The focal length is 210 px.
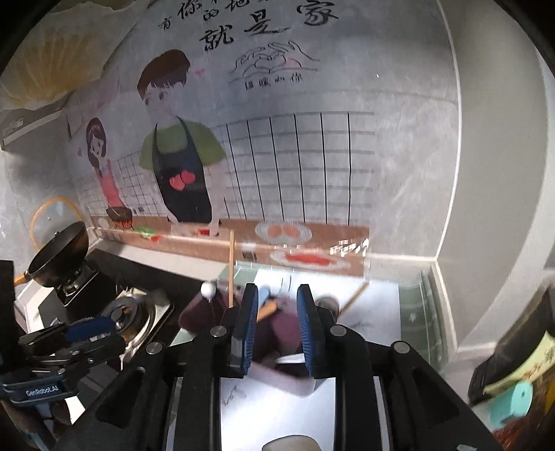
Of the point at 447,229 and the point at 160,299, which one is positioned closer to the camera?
the point at 447,229

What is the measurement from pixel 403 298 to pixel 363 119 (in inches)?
12.65

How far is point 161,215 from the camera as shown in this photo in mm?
528

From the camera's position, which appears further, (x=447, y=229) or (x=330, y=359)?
(x=447, y=229)

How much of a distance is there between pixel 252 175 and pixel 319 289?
0.249 m

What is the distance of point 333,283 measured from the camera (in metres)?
0.406

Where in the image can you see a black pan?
[59, 253]

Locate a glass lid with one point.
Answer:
[52, 222]

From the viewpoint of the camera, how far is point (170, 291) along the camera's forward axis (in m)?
0.442

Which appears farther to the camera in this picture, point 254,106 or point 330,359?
point 254,106

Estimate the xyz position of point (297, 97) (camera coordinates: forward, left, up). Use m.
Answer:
(0.273, -0.031, 0.208)

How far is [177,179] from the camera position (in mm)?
437

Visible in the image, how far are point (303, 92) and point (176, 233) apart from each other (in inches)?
18.44

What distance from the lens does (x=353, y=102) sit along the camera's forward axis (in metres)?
0.250

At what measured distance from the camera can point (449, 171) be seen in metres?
0.245

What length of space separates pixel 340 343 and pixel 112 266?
769 mm

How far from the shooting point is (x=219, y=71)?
0.276 metres

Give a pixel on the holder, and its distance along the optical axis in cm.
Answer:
(274, 333), 27.3 cm

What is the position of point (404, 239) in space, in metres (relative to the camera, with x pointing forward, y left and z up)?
(0.339, -0.233, -0.007)

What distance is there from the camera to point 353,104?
0.252m
